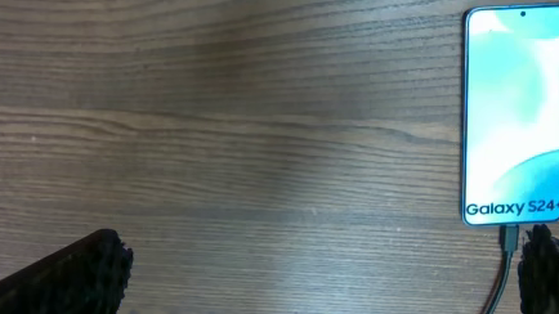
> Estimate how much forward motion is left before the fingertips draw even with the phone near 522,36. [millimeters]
Around 198 millimeters to go.
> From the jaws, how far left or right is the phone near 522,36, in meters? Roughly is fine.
Estimate: 0.13 meters to the right.
